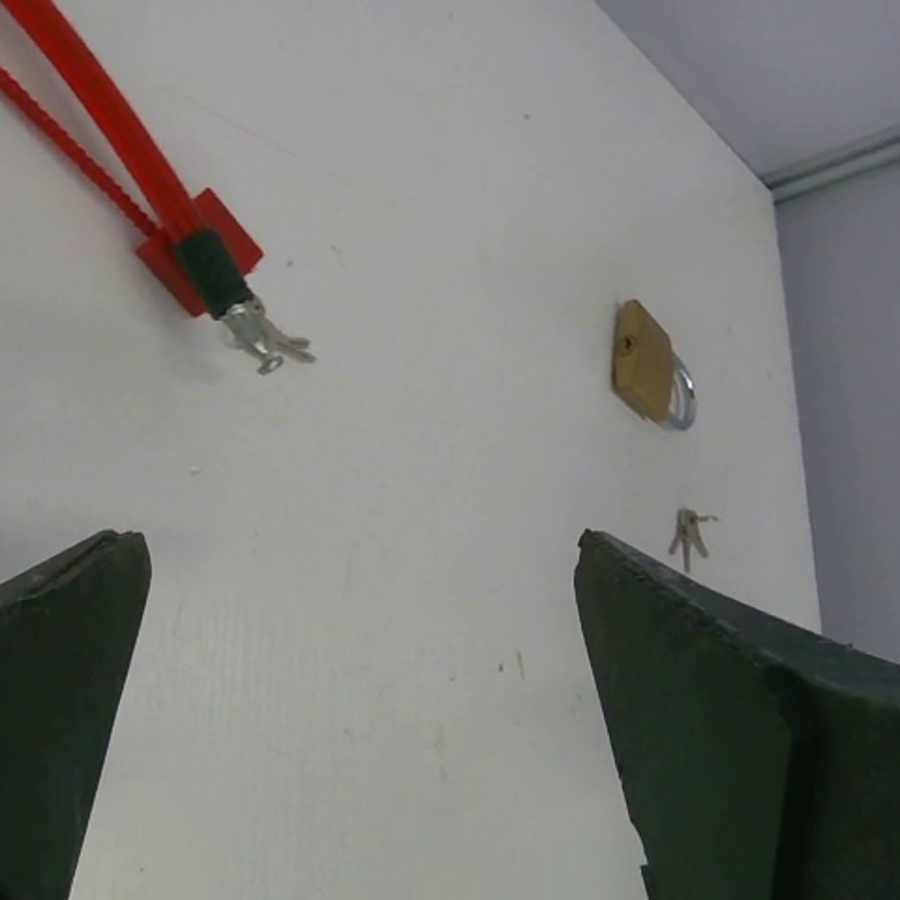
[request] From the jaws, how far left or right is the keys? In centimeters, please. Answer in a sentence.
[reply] The side offset from the fingertips to the keys works out to 23.3 centimetres right.
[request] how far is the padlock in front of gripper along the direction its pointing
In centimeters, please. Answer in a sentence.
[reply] In the gripper's forward direction, the gap from the tips to the padlock measures 26.9 centimetres.
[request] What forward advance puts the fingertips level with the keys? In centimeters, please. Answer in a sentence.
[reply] Depth-wise, along the approach, the keys lies in front of the fingers by 20.9 centimetres.
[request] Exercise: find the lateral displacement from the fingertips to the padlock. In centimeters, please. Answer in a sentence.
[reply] Centering the tool tip on the padlock calls for a sideways translation of 18.3 centimetres right.
